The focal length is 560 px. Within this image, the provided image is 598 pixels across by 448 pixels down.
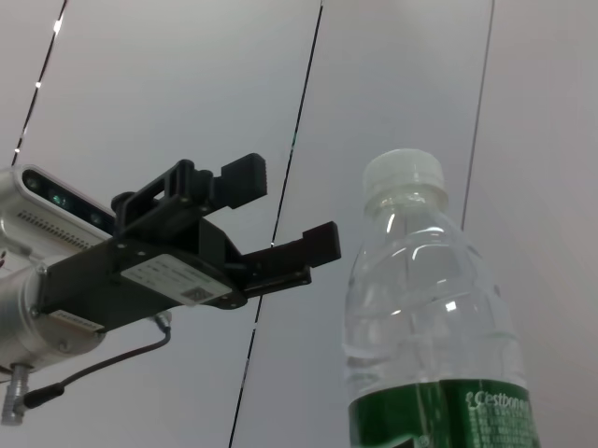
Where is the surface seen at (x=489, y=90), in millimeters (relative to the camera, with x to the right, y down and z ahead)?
(209, -154, 647)

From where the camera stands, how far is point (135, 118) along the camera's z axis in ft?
2.714

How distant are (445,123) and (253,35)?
407mm

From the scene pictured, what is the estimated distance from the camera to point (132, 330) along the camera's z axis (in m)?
0.808

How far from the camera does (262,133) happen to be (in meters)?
0.938

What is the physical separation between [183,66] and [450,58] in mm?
403

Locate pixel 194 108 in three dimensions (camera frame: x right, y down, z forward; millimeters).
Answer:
(-170, -181, 877)

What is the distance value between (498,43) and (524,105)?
9.9 centimetres

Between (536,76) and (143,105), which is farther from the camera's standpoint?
(143,105)

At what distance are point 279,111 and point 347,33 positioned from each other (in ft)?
0.548

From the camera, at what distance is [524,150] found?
586 mm

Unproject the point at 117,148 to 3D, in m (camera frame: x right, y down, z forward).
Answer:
(-0.267, -0.109, 0.810)

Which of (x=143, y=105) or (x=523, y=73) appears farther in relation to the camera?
(x=143, y=105)

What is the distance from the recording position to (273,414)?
809 millimetres

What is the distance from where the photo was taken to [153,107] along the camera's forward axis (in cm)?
84.3

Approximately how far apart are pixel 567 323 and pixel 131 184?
59.3cm

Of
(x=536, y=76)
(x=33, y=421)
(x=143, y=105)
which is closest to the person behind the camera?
(x=536, y=76)

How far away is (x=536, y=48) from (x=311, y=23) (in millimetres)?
488

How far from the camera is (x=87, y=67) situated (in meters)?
0.797

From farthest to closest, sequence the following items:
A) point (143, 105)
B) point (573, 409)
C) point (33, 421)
point (143, 105), point (33, 421), point (573, 409)

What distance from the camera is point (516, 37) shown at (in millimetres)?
637

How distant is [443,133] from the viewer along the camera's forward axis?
2.252 feet

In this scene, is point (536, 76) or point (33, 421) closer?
point (536, 76)
